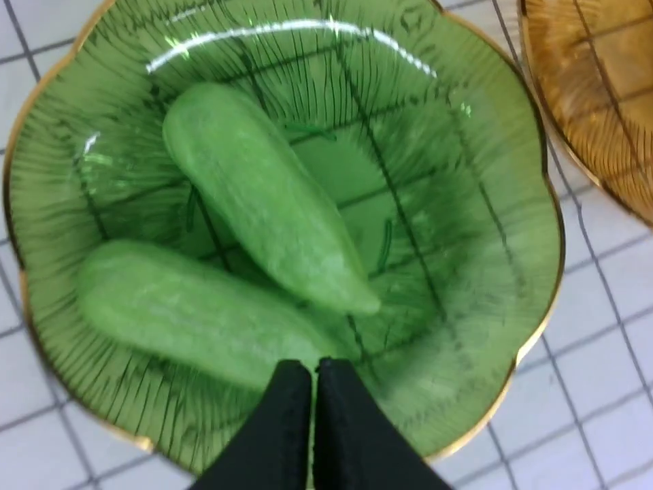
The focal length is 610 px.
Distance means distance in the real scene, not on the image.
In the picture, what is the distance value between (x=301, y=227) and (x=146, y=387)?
0.101 m

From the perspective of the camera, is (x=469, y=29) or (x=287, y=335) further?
(x=469, y=29)

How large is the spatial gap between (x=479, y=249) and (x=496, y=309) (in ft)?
0.109

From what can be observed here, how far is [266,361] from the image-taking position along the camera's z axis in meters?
0.256

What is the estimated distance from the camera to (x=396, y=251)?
322 millimetres

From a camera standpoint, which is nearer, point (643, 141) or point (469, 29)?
point (469, 29)

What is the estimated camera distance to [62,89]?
25.4 cm

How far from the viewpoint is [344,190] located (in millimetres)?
316

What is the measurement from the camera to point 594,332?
1.149 feet

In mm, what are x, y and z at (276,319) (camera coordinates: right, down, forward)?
(-21, 32, 261)

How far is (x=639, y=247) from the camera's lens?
0.362 m

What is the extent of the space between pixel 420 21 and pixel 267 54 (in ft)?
0.243

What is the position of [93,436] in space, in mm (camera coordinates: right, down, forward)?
(-108, 89, 280)

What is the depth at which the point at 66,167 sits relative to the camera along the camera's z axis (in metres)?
0.263

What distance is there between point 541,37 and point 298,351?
223 millimetres

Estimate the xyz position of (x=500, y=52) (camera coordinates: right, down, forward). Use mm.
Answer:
(84, -93, 302)

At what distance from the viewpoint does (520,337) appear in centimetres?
30.0

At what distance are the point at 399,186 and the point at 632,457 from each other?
0.662ft

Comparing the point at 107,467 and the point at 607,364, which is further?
the point at 607,364

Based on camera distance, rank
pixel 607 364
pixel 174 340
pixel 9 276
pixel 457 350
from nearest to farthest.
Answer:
pixel 174 340
pixel 9 276
pixel 457 350
pixel 607 364

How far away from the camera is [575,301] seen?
0.349 m

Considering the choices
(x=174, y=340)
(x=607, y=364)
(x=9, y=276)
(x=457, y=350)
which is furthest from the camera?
(x=607, y=364)

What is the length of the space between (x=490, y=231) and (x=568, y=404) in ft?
0.352
